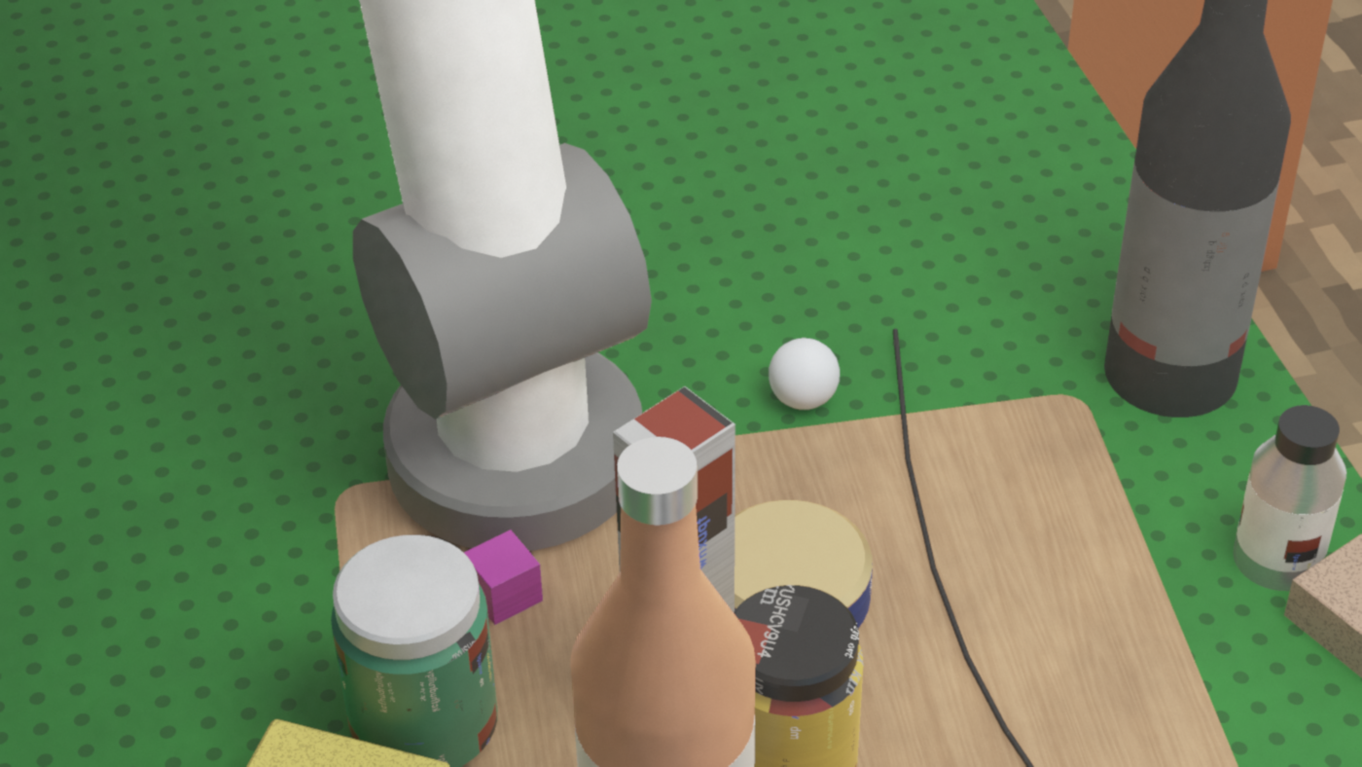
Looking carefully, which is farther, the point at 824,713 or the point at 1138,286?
the point at 1138,286

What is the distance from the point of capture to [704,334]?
1408mm

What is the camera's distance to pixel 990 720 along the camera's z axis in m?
1.20

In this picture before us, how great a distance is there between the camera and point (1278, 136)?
1.23 meters

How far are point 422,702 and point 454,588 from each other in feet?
0.18

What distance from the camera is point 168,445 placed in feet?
4.42

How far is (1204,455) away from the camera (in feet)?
4.37

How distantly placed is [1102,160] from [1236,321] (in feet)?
0.78

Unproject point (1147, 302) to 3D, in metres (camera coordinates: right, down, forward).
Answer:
(0.253, -0.044, 1.307)

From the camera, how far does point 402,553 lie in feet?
3.76

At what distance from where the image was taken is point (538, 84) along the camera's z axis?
45.88 inches

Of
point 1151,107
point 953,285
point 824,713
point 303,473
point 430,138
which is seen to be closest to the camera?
point 824,713

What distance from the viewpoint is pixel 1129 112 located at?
2.54 metres

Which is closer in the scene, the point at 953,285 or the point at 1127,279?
the point at 1127,279

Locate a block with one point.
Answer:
[507,576]

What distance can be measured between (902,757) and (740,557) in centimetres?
13.3

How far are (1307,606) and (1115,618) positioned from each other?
9.6cm

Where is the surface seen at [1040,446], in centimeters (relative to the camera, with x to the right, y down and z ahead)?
(20.0, 3.5, 133.8)
